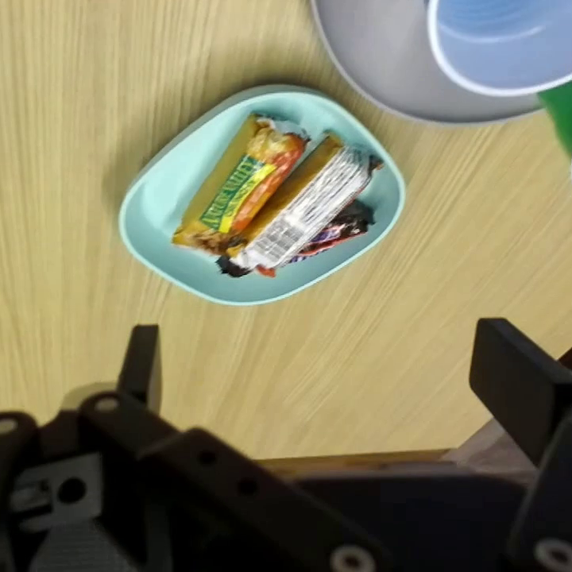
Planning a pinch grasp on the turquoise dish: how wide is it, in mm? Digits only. 183
